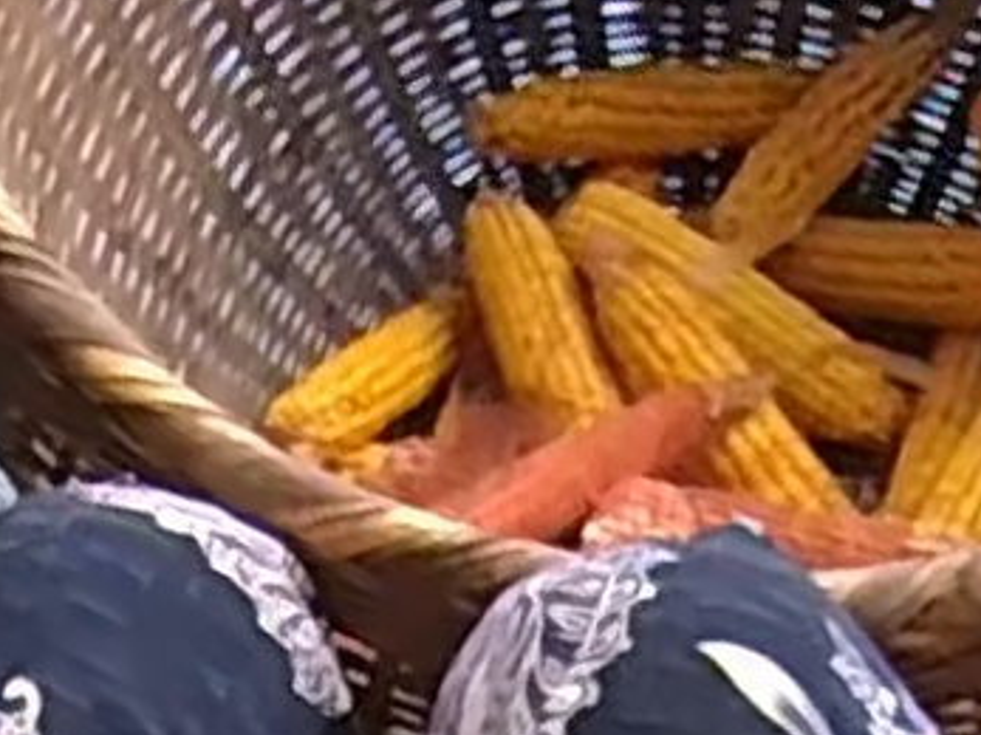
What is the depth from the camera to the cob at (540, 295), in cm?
85.0
